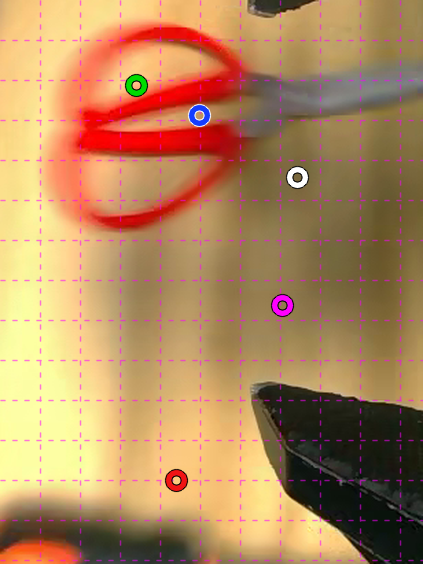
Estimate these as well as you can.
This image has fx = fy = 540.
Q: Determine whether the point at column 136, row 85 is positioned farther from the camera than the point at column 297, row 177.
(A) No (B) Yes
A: (B)
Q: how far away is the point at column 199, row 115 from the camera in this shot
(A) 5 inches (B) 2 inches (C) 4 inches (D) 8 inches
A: (D)
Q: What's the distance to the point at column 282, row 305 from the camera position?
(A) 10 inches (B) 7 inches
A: (B)
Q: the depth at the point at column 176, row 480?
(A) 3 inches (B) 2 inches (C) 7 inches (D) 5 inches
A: (C)
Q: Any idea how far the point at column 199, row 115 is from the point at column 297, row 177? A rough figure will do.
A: 2 inches
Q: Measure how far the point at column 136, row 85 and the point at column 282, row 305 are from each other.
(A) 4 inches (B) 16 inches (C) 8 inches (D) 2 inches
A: (A)
